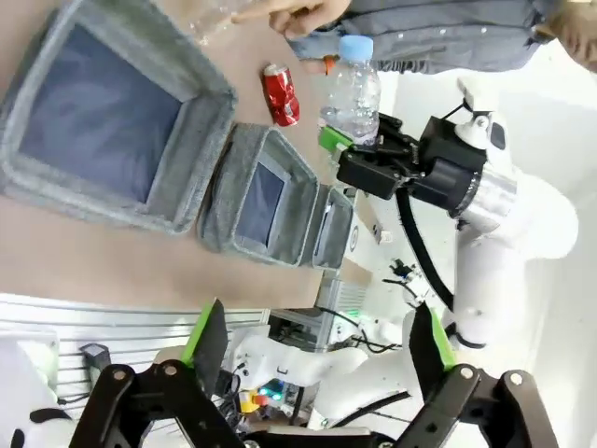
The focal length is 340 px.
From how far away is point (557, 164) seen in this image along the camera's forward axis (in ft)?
7.475

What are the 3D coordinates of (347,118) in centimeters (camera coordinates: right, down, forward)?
(4.4, -10.6, 31.3)

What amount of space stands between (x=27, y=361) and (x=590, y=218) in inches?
133.55

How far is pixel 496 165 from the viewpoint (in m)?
0.317

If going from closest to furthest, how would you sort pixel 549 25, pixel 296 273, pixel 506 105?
pixel 549 25 → pixel 296 273 → pixel 506 105

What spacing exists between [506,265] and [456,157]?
0.147m

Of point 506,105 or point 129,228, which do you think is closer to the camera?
point 129,228

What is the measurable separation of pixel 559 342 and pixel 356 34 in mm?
3026

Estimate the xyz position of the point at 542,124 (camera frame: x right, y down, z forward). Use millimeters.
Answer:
(1753, -753, 1948)

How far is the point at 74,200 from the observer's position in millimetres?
273

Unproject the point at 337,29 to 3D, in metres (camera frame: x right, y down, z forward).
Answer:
(0.089, -0.496, 0.746)

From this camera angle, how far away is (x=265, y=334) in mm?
1147

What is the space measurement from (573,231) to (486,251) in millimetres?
127

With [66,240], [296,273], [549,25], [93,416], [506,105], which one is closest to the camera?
[93,416]

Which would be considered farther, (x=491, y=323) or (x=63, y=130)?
(x=491, y=323)

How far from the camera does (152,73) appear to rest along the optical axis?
386mm

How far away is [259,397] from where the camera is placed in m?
1.042

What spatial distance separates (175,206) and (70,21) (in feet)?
0.930

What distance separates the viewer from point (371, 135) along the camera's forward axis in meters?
0.336

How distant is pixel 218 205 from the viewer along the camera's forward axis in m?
0.540

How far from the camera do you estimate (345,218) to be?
1.112 m

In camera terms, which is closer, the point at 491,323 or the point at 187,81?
the point at 491,323

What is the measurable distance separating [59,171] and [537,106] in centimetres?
254.0
